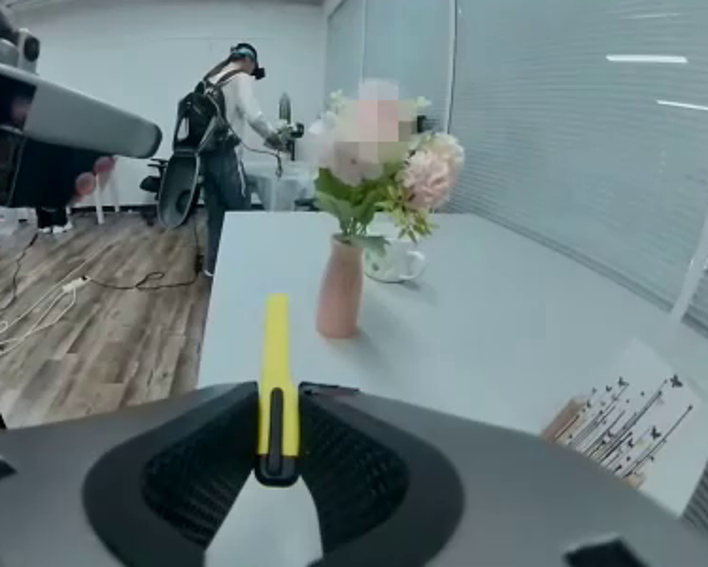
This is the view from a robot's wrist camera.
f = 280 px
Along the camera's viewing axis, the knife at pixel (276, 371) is 0.12 m out.
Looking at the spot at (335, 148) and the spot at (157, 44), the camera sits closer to the spot at (335, 148).
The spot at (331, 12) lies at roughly 2.29 m from the camera.
